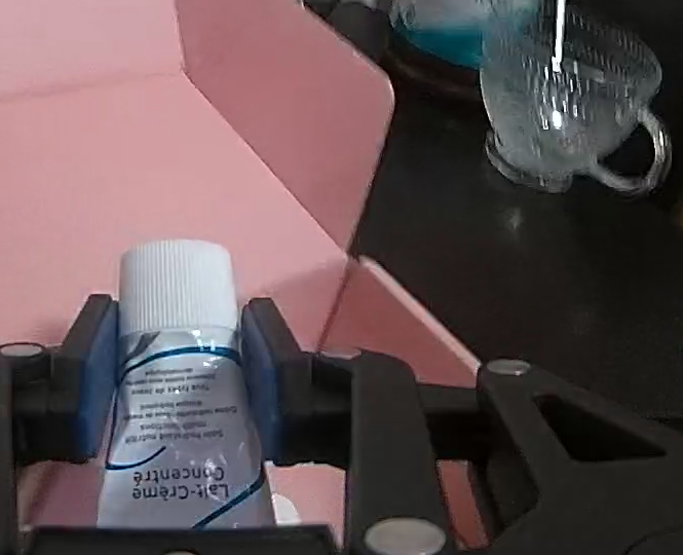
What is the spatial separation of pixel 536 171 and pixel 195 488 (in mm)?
370

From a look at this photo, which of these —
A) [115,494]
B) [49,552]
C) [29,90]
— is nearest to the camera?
[49,552]

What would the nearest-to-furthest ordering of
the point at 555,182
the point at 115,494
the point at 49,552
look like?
the point at 49,552 → the point at 115,494 → the point at 555,182

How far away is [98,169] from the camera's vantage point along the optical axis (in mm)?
247

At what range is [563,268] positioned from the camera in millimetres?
397

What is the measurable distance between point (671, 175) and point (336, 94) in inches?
13.25

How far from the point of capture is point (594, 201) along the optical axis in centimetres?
46.1

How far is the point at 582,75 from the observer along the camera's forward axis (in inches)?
15.60

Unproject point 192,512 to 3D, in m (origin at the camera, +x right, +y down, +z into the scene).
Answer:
(-0.021, 0.036, 0.111)

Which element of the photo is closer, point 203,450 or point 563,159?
point 203,450

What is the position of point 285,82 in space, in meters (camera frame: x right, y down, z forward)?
(-0.020, -0.070, 0.271)

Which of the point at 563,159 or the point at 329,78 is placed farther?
the point at 563,159

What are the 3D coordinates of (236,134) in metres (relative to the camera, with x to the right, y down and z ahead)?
(-0.039, -0.054, 0.283)

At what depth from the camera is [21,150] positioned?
239 millimetres

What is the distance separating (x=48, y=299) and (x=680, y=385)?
11.40 inches

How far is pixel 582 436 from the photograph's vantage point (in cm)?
9.2

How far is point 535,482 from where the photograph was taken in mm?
77

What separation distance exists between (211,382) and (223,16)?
198 millimetres

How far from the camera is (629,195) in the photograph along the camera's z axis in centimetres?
47.9

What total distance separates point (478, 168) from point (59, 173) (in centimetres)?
28.1

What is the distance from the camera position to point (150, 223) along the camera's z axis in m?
0.24

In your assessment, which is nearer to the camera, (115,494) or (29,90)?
(115,494)

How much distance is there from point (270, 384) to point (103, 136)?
17.5 cm
